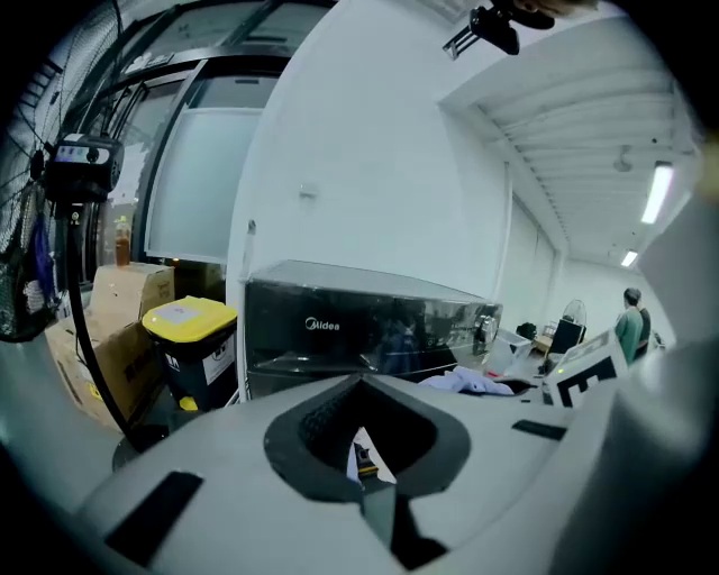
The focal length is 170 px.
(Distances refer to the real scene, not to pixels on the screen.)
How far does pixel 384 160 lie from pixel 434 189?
1.398 feet

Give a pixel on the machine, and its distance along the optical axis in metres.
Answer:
(347, 332), 0.234 metres

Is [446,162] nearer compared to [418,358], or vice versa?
[418,358]

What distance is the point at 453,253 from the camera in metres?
1.26

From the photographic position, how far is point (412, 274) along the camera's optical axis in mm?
1170

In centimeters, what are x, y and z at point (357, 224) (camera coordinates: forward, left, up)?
(96.5, -0.1, 39.7)

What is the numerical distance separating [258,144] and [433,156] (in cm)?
116.2

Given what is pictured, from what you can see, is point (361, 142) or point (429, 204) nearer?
point (361, 142)

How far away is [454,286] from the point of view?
134.9 centimetres

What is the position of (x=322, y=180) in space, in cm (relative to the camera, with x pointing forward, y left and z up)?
(84.3, 19.3, 62.1)

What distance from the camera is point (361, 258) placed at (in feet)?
3.35

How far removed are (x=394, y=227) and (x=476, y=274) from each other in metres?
1.01

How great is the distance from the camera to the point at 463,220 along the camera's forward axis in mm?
1226

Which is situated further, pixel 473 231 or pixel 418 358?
pixel 473 231

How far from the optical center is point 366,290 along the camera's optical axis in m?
0.24

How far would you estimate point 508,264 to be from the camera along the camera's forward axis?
1793 millimetres

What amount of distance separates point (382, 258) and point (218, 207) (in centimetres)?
122.4

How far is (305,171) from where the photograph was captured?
2.625 ft
